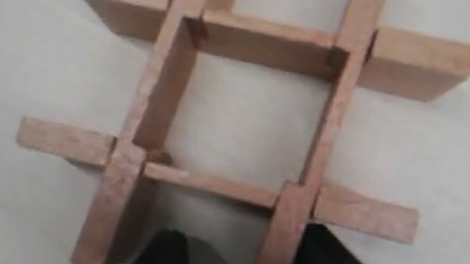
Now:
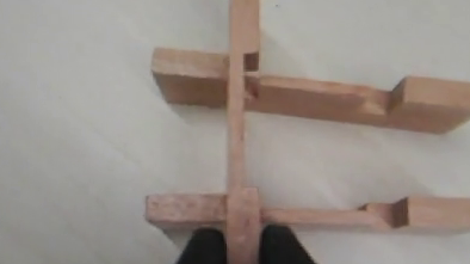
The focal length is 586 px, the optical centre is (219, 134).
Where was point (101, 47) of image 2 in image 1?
out of view
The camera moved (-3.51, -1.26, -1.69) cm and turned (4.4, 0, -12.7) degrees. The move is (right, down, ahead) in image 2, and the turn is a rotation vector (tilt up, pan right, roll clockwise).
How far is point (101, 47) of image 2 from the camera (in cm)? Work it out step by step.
Same point in image 1: out of view, so can't triangulate
Estimated depth ~ 16.2 cm
